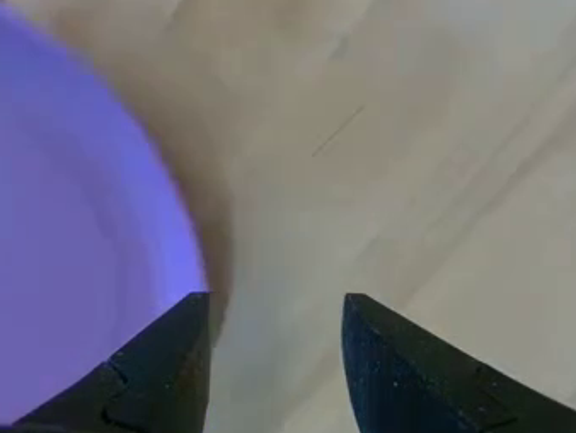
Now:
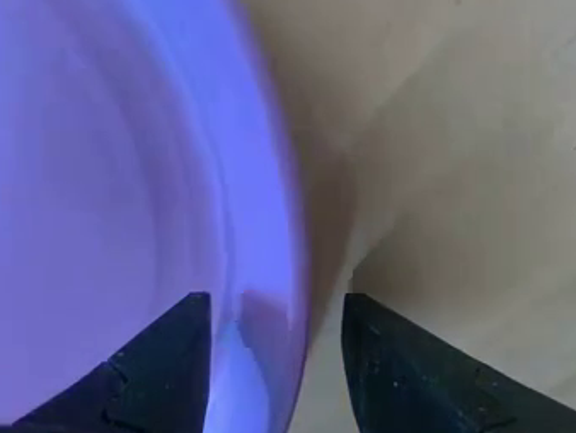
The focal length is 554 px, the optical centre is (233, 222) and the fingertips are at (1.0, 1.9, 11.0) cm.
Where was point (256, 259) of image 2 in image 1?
[176, 277]
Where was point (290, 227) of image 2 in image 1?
[194, 257]
